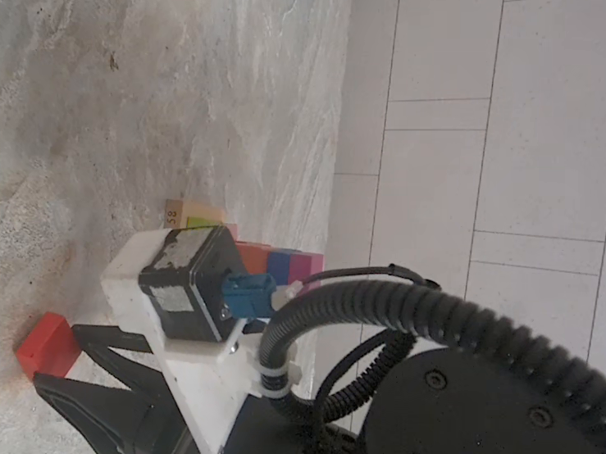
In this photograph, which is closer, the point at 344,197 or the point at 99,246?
the point at 99,246

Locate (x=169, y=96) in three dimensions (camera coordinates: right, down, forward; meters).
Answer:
(-0.097, -0.089, 0.393)

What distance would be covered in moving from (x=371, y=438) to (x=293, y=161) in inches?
19.76

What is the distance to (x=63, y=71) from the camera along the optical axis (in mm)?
285

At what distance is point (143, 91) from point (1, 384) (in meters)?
0.201

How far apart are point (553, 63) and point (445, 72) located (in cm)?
11.5

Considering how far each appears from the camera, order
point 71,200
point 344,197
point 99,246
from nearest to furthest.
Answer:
point 71,200
point 99,246
point 344,197

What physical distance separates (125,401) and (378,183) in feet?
2.210

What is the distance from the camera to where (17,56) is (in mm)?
252

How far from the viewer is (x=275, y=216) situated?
625 mm

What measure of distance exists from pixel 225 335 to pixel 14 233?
0.443 ft

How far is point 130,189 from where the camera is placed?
0.358m

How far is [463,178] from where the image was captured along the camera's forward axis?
84.9 centimetres

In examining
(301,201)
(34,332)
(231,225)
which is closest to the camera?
(34,332)

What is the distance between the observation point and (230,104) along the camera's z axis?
0.493m

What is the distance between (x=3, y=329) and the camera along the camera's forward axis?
0.256m

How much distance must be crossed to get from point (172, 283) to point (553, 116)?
2.398 ft

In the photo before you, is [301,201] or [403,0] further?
[403,0]

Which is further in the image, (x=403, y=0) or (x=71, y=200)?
(x=403, y=0)

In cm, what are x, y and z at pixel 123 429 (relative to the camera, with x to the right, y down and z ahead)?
(-7.8, 8.4, 22.9)

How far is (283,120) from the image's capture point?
0.615m

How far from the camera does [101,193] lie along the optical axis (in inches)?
12.84

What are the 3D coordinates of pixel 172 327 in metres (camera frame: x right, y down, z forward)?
(-0.048, 0.035, 0.199)
